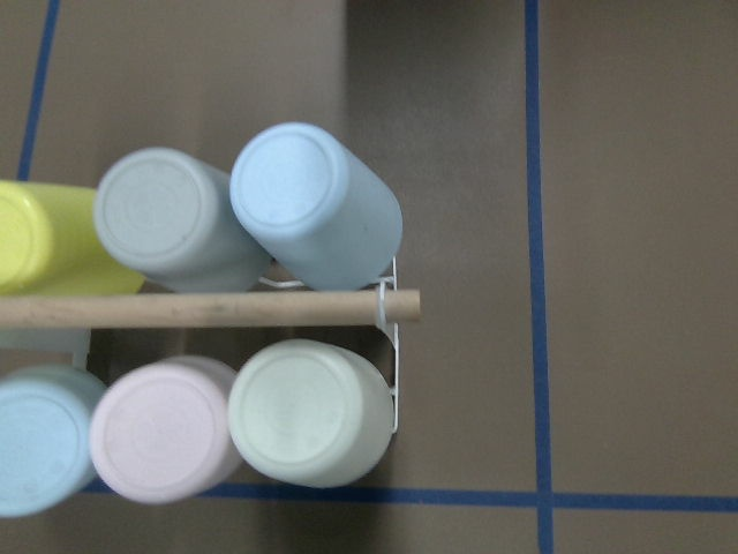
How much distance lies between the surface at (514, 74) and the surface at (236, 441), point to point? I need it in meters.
They're about 0.342 meters apart.
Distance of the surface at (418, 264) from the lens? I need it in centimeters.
About 39.0 centimeters from the camera.
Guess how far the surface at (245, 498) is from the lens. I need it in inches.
14.3 inches from the camera.
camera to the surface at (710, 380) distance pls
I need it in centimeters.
It's about 36.2 centimeters away.
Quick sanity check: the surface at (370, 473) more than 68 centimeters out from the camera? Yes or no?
No.
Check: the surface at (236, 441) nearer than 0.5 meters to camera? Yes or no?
Yes.
